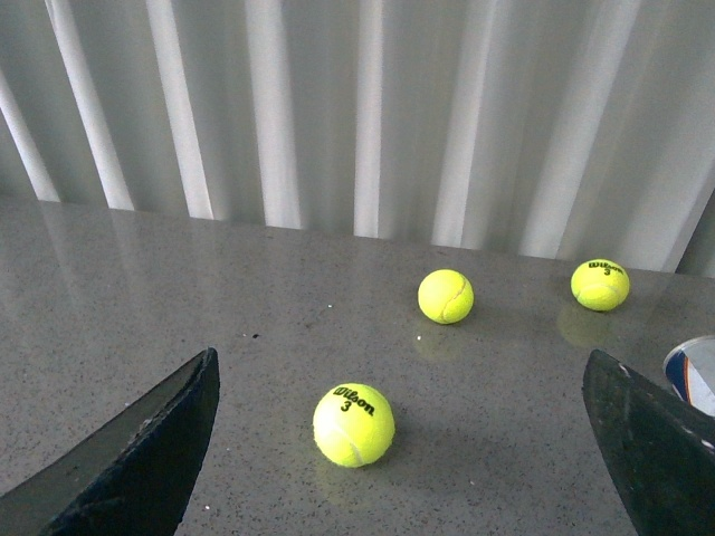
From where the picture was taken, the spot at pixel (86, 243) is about 70.1 centimeters away.
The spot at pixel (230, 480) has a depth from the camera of 36.3 centimeters.
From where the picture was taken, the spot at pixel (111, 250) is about 68.6 centimeters away.
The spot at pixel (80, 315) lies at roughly 54.5 centimeters from the camera.
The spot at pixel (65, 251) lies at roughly 67.7 centimeters from the camera.
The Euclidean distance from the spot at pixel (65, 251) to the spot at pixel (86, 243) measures 3.3 centimeters.
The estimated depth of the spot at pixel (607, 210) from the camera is 66.9 centimeters.
